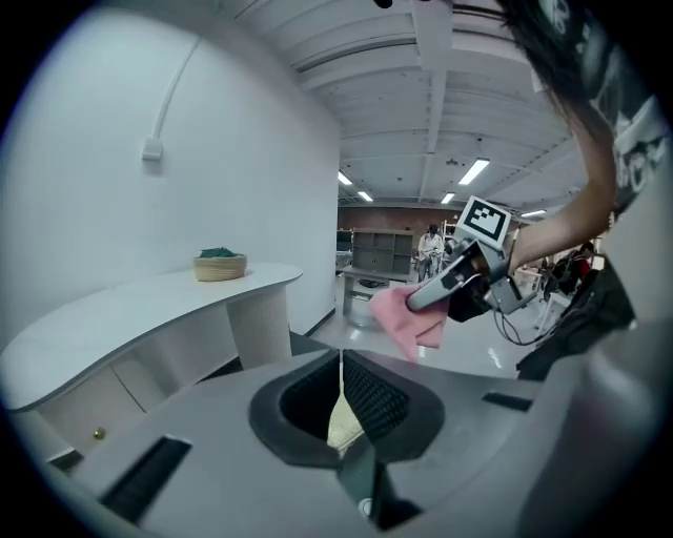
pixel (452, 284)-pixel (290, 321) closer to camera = pixel (452, 284)
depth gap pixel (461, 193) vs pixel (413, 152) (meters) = 1.43
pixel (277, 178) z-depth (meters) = 1.11
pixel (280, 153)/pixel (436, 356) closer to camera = pixel (280, 153)
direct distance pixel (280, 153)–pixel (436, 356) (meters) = 2.50
